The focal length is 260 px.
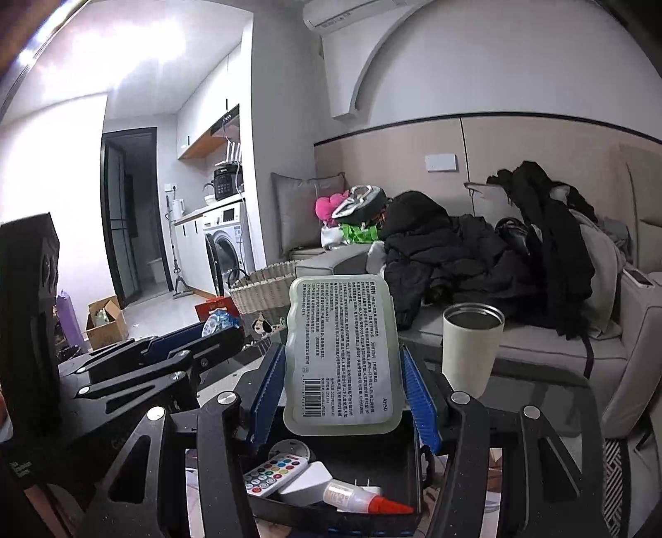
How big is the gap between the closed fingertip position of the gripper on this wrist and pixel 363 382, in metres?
0.034

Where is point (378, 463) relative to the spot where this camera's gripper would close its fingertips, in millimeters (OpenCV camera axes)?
(38, 157, 99)

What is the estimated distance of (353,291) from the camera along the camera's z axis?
0.120 metres

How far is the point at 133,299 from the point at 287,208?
2509 millimetres

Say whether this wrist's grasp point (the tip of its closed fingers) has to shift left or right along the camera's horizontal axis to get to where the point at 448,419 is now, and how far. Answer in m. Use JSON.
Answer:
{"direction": "right", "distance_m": 0.032}

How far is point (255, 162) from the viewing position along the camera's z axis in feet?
4.093

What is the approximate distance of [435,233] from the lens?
940 mm

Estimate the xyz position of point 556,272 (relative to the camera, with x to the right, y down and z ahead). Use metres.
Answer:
(0.568, -0.038, 0.498)

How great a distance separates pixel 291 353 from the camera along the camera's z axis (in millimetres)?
103

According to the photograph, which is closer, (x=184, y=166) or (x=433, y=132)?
(x=433, y=132)

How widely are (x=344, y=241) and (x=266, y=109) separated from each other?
0.976 metres

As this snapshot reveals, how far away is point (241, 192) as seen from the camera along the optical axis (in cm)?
142.8

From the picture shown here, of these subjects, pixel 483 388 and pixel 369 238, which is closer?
pixel 483 388

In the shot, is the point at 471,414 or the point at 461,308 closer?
the point at 471,414

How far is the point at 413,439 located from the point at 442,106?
148.0 cm

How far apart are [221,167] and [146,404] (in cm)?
194.9

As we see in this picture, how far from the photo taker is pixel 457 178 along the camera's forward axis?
112.8 centimetres

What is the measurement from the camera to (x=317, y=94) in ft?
4.757

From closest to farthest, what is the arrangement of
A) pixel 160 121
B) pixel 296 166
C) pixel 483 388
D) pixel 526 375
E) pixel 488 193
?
pixel 483 388, pixel 526 375, pixel 488 193, pixel 296 166, pixel 160 121

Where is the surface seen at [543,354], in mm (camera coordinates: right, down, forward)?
(505, 171, 475)

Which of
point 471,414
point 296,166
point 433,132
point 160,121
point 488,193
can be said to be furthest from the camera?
point 160,121

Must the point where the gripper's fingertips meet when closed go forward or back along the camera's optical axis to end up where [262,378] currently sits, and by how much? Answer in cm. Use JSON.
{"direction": "back", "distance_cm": 4.7}

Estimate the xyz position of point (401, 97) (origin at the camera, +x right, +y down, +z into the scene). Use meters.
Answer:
(0.346, -1.108, 1.156)

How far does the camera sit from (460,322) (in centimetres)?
30.2

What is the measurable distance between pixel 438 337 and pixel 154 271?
3.451 metres

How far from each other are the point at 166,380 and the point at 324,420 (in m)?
0.071

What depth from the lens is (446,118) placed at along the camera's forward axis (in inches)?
41.29
